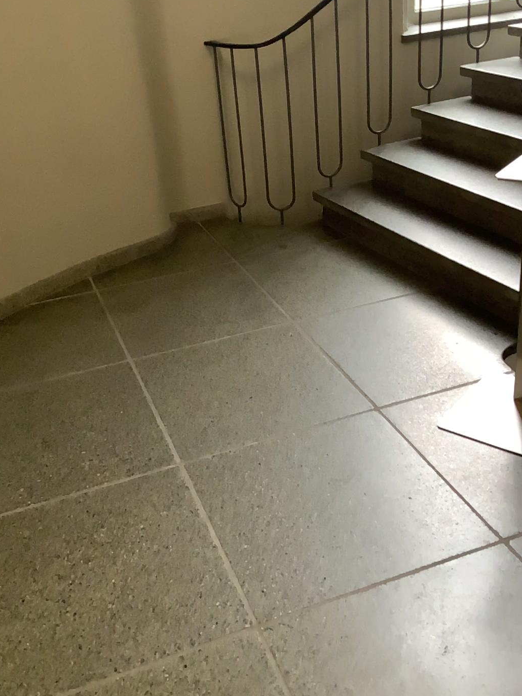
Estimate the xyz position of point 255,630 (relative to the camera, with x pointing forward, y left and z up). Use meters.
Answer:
(1.88, 0.01, -0.65)

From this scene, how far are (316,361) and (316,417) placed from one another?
1.23ft

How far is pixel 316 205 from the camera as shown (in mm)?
4459

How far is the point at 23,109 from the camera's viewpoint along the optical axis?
3359 millimetres

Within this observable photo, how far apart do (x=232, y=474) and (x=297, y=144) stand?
2444mm

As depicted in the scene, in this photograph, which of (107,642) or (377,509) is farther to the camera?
(377,509)

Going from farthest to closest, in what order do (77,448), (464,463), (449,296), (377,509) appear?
(449,296) > (77,448) > (464,463) > (377,509)

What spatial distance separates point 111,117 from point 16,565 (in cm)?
228

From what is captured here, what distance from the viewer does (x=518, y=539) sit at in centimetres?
208

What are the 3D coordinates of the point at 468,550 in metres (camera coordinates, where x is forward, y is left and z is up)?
(2.06, -0.53, -0.52)

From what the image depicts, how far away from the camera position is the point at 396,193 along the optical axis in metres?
4.18

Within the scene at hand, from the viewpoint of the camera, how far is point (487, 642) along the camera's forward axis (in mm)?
1799

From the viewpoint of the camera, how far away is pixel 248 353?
10.1 feet

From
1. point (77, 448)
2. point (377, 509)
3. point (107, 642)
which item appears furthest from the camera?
point (77, 448)

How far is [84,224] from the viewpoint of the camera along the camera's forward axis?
3.76 m

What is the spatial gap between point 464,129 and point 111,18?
5.83ft

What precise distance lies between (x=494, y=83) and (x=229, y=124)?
1.40m

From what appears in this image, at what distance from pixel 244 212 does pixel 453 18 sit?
1546mm

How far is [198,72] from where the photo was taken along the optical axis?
13.5 ft

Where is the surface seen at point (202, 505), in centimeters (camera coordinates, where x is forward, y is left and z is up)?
(230, 17, -45)

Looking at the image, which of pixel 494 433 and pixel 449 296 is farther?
pixel 449 296

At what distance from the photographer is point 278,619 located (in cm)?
191

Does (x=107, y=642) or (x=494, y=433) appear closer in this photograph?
(x=107, y=642)
